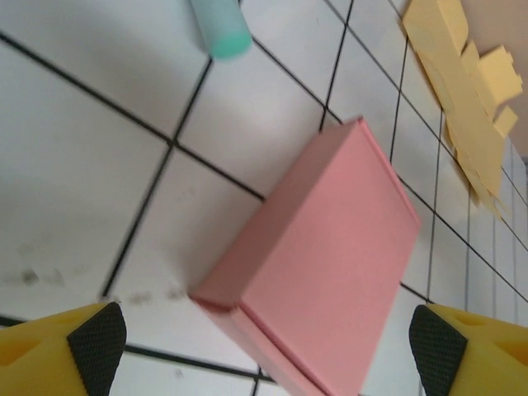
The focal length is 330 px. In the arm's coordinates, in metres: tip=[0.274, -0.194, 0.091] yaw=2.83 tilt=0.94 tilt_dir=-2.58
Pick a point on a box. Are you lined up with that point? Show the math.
Box: at (322, 272)
Where the gripper would land if lowered straight down: (151, 297)
Error right in the image ≈ 0.078 m
Error up in the image ≈ 0.012 m
Image right, in the arm's axes = (cos(yaw), sin(yaw)) = (cos(2.83), sin(2.83)) = (-0.952, 0.307)
Image up, in the arm's axes = (-sin(yaw), cos(yaw)) = (-0.307, -0.952)
Move = error right · image right + error up · image up = 0.078 · (-0.952, 0.307) + 0.012 · (-0.307, -0.952) = (-0.078, 0.013) m
New position = tip + move = (0.274, -0.194) + (-0.078, 0.013) = (0.196, -0.181) m
Distance to move = √((-0.078)² + 0.013²) = 0.079 m
Lined up (within 0.02 m)? 0.079 ≥ 0.02, so no
